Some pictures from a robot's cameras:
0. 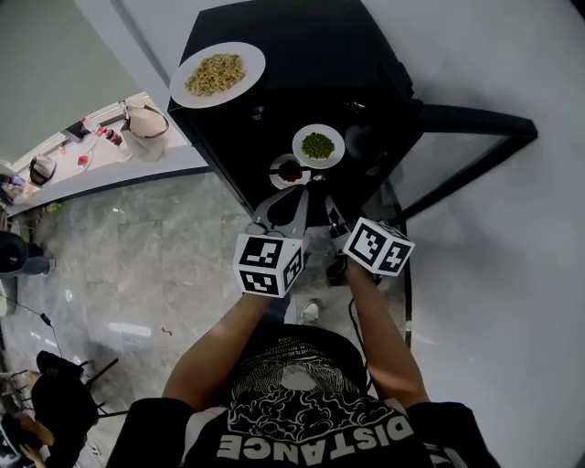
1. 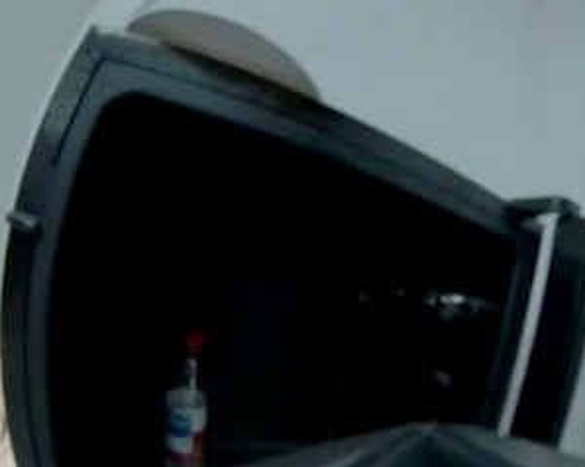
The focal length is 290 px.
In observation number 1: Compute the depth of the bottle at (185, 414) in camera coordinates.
It's 38.1 cm away.
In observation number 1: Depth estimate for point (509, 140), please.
That's 60.3 cm.
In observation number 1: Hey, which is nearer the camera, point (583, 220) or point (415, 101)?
I'd say point (583, 220).
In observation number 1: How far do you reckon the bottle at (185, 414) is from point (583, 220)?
I'd say 51.4 cm.
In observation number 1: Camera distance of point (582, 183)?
Approximately 44.2 cm.
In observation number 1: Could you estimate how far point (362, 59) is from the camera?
The camera is 57.2 cm from point (362, 59).
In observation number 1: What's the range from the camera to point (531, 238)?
About 20.8 cm from the camera.
